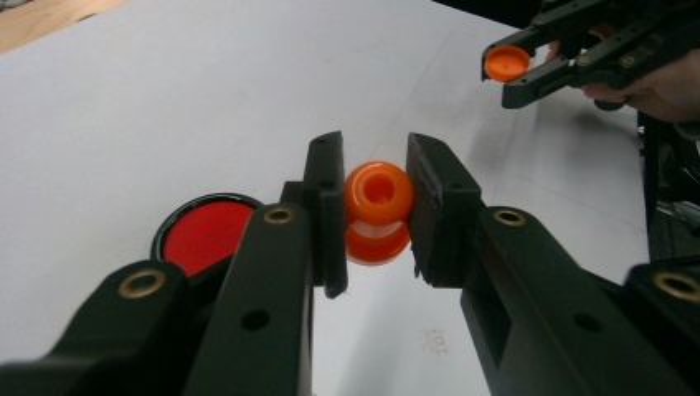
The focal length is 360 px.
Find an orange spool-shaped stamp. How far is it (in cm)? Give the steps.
Location: (377, 185)
Edges: (378, 162), (378, 264)
Size in the image = 264 − 162 = 102 px
Physical size ≈ 2.9 cm
Depth = focal length × physical size ÷ size in the image = 360 × 2.9 ÷ 102 = 10.2 cm
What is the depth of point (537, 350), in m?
0.05
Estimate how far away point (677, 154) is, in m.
0.76
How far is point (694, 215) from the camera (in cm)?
125.0
